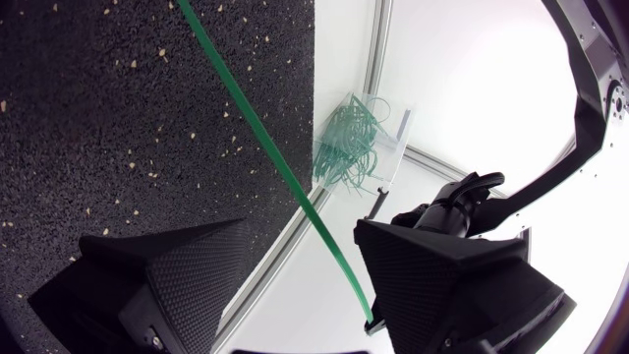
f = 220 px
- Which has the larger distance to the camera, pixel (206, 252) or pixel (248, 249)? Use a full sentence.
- Checking pixel (206, 252) against pixel (248, 249), the farther from the camera turns out to be pixel (248, 249).
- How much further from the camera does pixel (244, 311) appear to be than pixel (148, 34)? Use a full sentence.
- How much farther pixel (244, 311) is than pixel (148, 34) from the camera: 34.5 cm.
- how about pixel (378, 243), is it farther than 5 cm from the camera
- yes
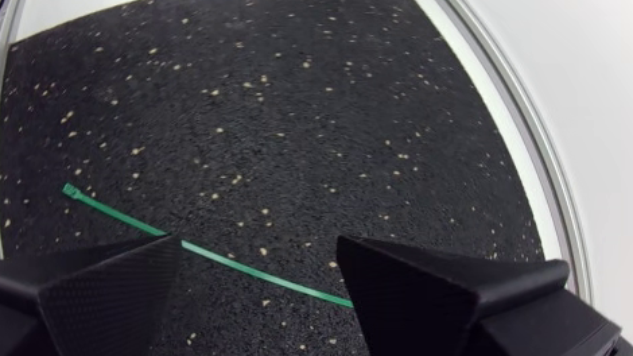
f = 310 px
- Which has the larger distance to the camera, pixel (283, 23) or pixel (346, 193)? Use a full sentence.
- Checking pixel (283, 23) against pixel (346, 193), the farther from the camera turns out to be pixel (283, 23).
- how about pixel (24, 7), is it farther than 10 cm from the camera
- yes
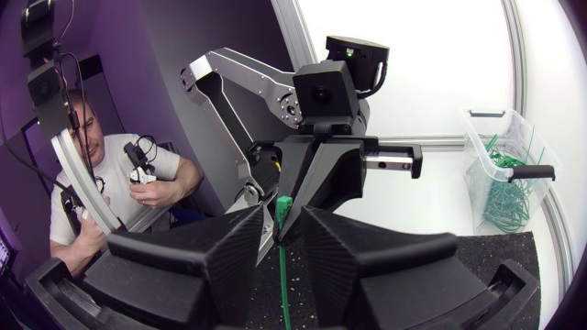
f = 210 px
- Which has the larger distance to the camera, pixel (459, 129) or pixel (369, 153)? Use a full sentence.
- Checking pixel (459, 129) against pixel (369, 153), the farther from the camera turns out to be pixel (459, 129).
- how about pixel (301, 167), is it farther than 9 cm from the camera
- yes
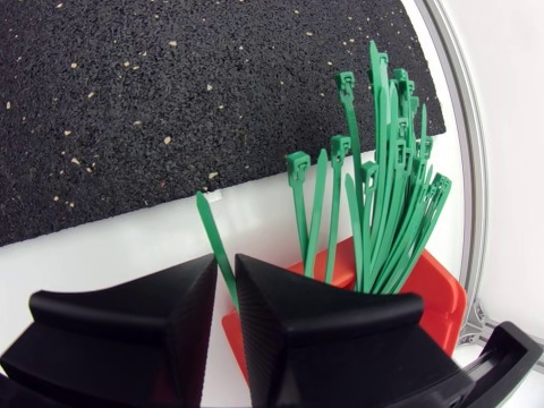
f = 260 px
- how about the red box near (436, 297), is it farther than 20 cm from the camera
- no
